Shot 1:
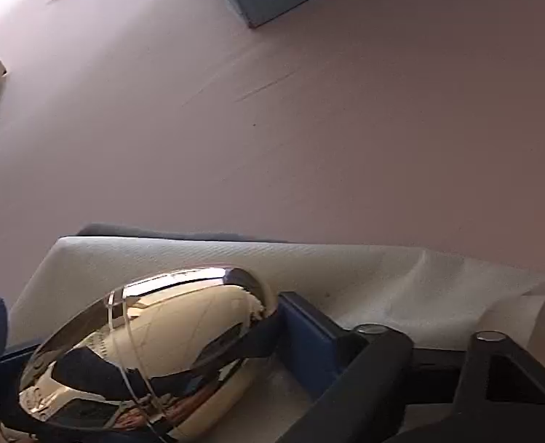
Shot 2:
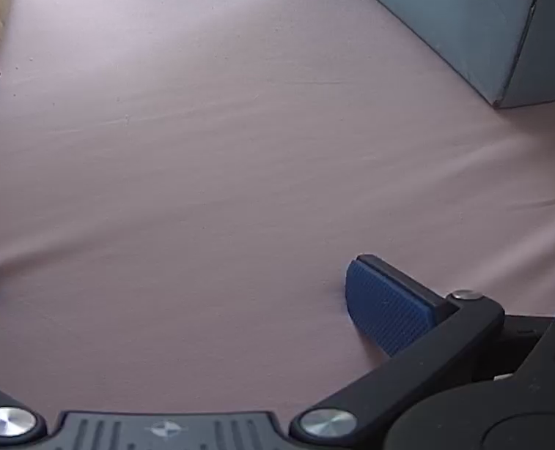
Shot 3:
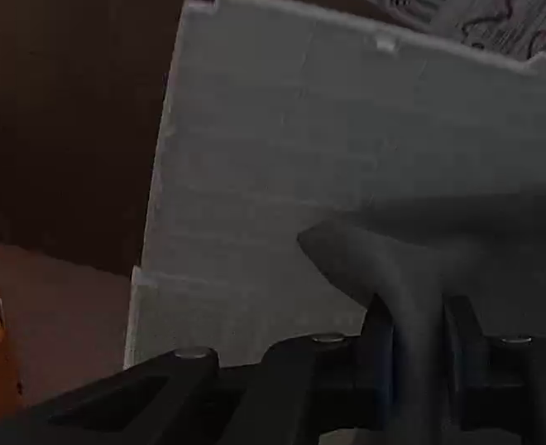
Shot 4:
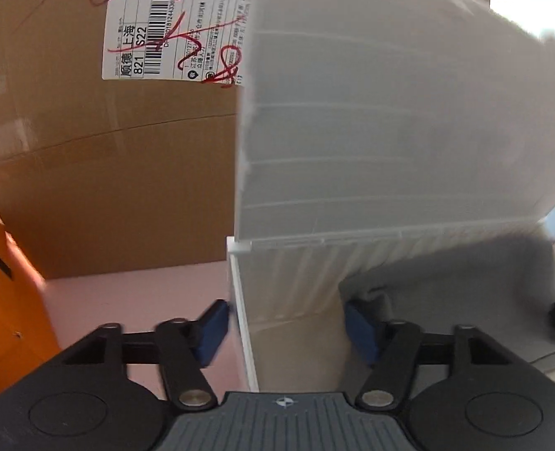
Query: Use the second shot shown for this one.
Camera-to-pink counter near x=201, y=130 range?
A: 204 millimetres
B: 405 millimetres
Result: A
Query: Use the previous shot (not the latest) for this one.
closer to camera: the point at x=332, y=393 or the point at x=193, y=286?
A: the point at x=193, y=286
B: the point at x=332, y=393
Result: B
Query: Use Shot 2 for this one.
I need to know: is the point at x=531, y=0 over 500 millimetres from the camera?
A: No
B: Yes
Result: A
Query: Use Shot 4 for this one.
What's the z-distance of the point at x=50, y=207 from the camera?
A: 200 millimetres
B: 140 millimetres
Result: A
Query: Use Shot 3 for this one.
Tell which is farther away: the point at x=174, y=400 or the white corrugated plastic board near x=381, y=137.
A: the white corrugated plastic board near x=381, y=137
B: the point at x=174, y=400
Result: A
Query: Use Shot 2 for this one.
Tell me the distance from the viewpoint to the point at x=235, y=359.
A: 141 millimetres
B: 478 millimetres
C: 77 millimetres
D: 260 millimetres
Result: A
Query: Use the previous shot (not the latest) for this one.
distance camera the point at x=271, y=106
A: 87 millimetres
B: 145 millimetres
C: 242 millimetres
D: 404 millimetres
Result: B
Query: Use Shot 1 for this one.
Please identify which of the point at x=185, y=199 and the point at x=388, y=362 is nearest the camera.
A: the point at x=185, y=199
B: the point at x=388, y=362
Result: B
